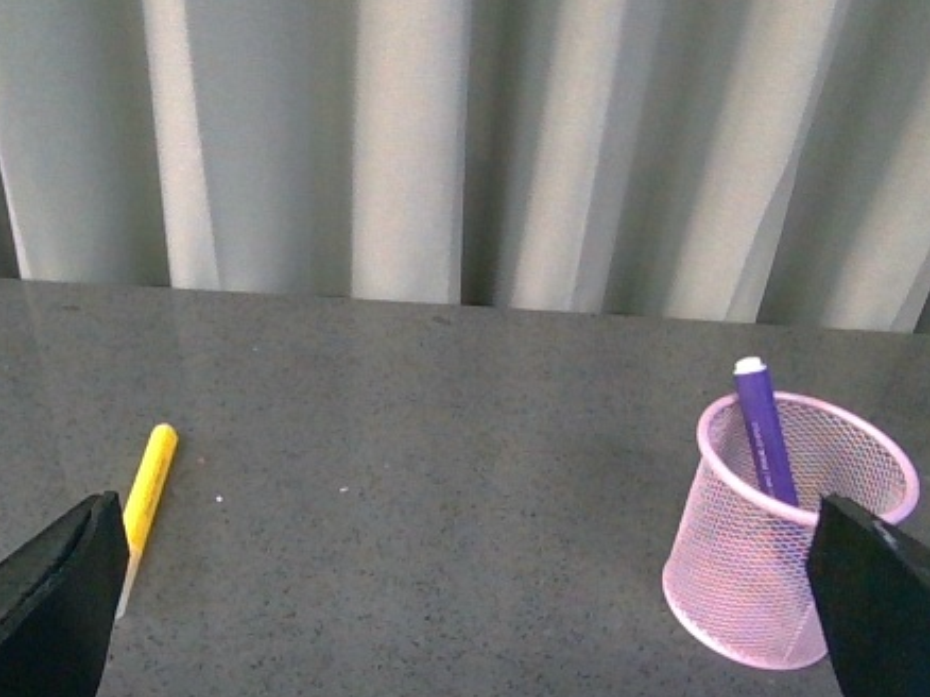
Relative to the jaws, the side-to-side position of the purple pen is 0.16 meters to the right.
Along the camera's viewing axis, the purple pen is 0.38 meters out.
